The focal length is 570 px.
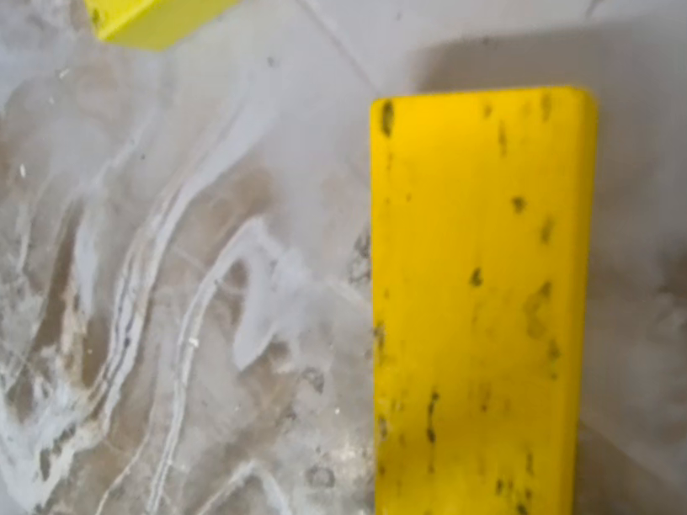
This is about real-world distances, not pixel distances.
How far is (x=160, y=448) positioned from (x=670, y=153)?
0.402 ft

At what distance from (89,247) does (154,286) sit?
0.069ft

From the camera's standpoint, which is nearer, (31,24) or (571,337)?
(571,337)

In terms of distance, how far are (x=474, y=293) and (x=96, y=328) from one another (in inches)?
4.05

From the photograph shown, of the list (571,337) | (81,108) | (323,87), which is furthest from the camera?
(81,108)

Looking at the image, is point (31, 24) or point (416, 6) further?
point (31, 24)

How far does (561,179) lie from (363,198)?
0.127 feet

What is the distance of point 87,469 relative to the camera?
0.509 feet

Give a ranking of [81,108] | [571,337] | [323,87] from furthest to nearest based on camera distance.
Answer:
[81,108] → [323,87] → [571,337]

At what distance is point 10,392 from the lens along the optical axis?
0.168 metres

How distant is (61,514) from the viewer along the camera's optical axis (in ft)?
0.540

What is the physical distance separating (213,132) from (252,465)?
0.215 feet

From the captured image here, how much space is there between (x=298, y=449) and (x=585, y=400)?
0.194ft

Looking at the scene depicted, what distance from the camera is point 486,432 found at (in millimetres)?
79

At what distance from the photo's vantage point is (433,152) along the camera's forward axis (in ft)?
0.257

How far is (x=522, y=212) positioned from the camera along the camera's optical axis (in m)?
0.073

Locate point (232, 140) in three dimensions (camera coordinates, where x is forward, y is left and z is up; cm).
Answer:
(11.4, 2.0, 2.1)

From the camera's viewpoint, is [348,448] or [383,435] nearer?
[383,435]

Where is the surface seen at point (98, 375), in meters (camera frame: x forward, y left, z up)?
(0.147, 0.060, -0.028)

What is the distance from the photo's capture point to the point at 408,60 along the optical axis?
0.304 ft

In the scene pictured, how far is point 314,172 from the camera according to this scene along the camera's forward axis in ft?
0.344

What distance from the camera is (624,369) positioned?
81 mm

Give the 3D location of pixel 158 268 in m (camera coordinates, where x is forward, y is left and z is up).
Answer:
(0.130, 0.040, -0.003)
